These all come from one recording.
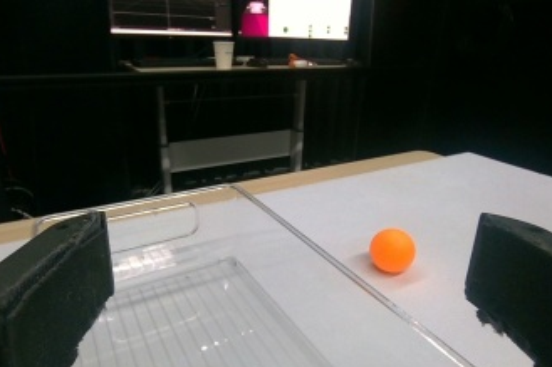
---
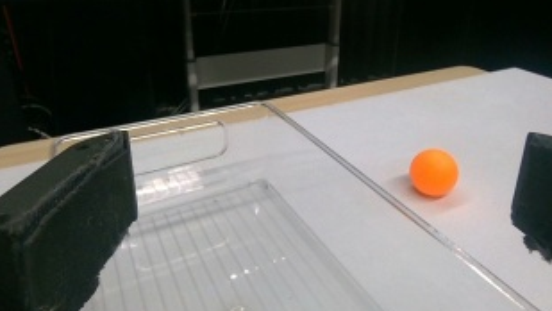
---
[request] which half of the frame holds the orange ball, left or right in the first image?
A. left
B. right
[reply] B
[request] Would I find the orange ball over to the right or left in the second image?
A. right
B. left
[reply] A
